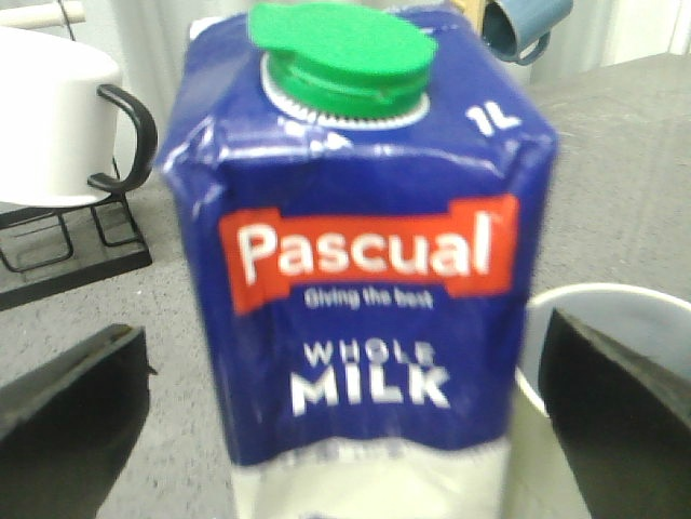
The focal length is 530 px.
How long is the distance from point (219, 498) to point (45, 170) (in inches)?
8.23

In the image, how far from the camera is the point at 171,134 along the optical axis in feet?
0.31

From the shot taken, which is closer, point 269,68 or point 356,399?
point 269,68

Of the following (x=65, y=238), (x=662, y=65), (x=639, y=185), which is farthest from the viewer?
(x=662, y=65)

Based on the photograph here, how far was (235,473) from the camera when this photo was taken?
128 millimetres

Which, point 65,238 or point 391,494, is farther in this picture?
point 65,238

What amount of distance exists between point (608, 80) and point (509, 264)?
0.75 m

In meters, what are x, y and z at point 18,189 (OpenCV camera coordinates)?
(-0.190, -0.027, 0.310)

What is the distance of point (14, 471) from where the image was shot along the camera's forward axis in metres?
0.06

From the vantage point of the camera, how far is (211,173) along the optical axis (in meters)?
0.09

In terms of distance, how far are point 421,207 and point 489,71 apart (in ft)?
0.11

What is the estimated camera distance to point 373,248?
0.10m

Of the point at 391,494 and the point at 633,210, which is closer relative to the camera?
the point at 391,494

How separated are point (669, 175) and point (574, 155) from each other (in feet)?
0.28

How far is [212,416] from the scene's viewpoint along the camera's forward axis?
0.28 metres

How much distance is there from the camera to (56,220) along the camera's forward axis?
18.24 inches

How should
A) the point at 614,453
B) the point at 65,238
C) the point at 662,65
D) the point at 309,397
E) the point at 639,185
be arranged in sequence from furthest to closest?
the point at 662,65, the point at 639,185, the point at 65,238, the point at 309,397, the point at 614,453

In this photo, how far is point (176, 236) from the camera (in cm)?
44.2

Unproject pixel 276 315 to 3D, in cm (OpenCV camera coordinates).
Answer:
(-1.4, 1.6, 10.5)

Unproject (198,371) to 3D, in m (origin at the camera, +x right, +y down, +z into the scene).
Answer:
(-0.087, 0.079, 0.310)

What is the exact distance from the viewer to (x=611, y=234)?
0.41m

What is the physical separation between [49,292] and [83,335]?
0.06m
